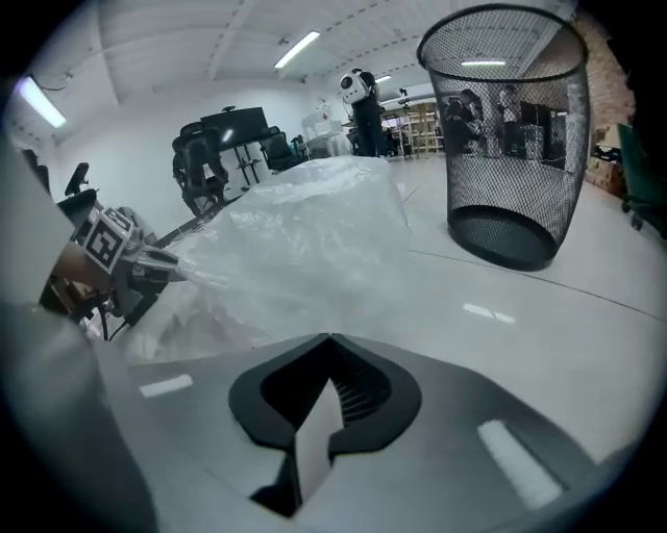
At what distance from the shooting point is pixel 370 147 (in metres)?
2.00

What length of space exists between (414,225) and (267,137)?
3.33 m

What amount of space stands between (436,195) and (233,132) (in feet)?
11.17

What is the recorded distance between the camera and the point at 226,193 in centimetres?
251.8

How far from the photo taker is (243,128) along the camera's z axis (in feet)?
7.08

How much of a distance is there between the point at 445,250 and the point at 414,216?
0.14 metres

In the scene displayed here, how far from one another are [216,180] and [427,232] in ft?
6.98

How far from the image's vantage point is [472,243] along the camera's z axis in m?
0.18

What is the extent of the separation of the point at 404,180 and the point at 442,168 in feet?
1.55

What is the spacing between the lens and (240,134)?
2.16m

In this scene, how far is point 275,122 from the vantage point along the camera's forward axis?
2.86 meters

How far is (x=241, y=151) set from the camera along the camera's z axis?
240.8 cm

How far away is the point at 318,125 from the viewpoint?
2.60m

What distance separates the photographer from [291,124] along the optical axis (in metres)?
3.13

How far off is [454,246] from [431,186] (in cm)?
40.7

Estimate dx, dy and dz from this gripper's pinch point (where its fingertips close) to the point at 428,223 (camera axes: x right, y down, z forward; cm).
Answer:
(19.2, -12.7, 16.8)

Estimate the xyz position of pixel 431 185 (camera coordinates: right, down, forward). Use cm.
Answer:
(35.9, -27.5, 48.6)

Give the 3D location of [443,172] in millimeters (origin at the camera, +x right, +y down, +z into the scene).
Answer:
(598, -484, 686)

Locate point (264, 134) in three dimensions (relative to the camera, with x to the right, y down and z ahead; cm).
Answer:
(-126.8, -232.9, 229.9)
